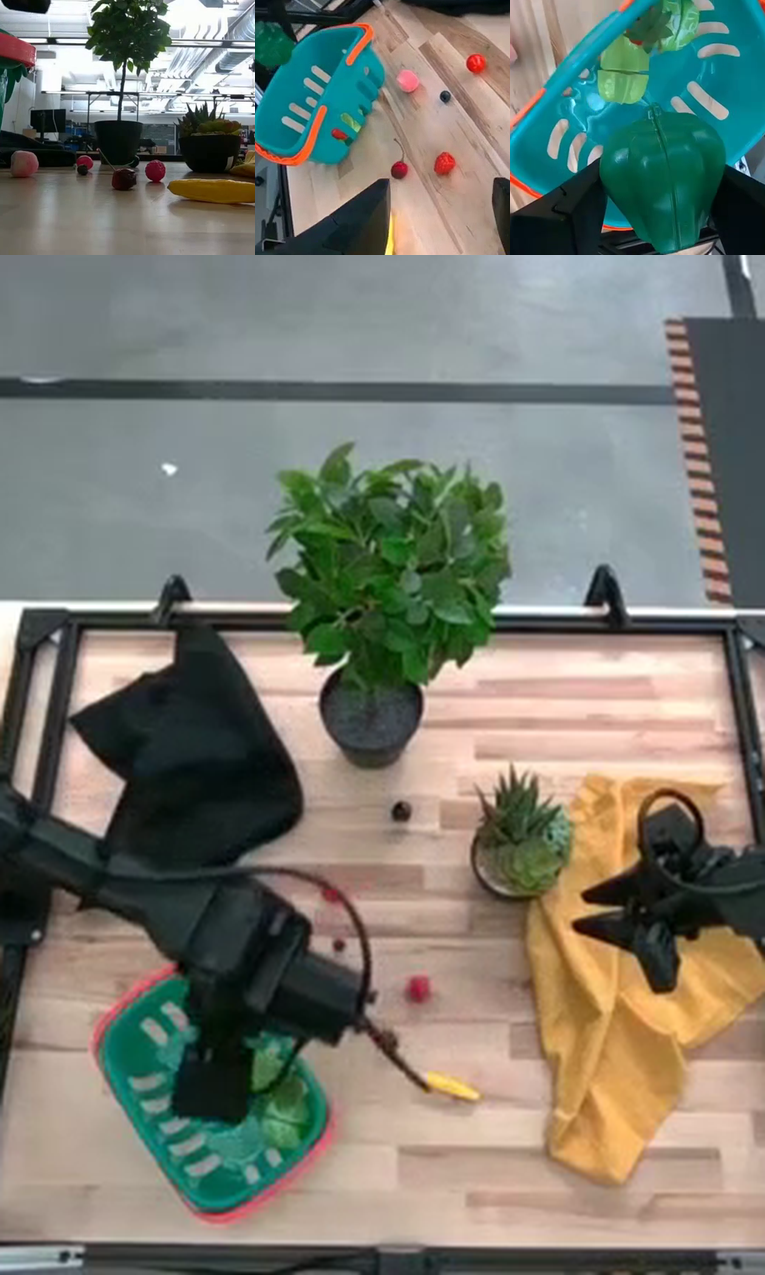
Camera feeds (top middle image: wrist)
**Does the pink ball at (407,80) fit in 7.8 centimetres of space side to side? True or false?**
true

